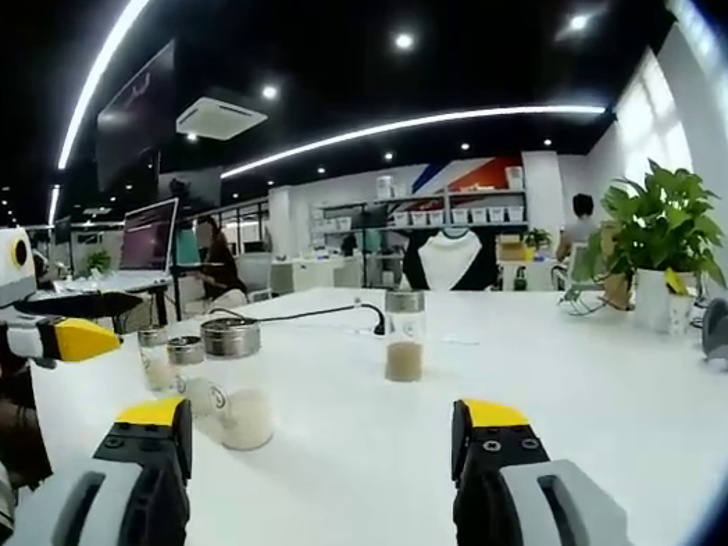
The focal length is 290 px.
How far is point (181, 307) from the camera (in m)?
2.084
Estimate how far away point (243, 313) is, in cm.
86.5
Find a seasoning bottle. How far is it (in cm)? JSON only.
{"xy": [403, 306], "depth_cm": 36.3}
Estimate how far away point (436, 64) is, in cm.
248.3
